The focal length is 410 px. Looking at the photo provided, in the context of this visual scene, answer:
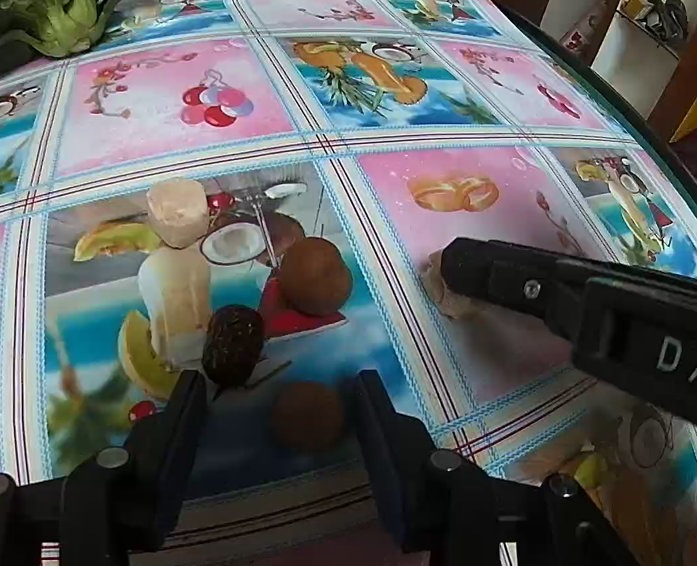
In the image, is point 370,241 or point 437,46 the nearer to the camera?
point 370,241

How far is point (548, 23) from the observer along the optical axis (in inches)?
49.08

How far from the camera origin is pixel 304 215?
0.167 meters

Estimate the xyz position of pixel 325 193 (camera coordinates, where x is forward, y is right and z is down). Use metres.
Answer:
(0.176, -0.009, -0.039)

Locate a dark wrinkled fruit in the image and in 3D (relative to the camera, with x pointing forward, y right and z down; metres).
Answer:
(232, 339), at (0.118, -0.034, 0.017)

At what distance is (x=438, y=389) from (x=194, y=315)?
0.089 m

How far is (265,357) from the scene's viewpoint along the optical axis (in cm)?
13.1

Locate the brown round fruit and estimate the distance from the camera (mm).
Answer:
(306, 413), 115 mm

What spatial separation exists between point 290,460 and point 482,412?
0.226 ft

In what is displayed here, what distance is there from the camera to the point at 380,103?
22.7 cm

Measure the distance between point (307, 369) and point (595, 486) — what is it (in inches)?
4.98

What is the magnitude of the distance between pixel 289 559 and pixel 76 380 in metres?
0.089

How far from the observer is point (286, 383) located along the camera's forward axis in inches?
5.04

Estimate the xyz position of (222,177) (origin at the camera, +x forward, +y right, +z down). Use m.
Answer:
(0.169, -0.054, -0.047)

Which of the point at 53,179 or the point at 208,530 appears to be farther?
the point at 53,179

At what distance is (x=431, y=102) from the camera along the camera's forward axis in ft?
0.790

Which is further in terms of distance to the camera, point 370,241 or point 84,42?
point 84,42

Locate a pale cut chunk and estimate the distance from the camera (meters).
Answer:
(178, 211), 0.138 meters

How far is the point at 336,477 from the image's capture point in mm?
115

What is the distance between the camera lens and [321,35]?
0.274m
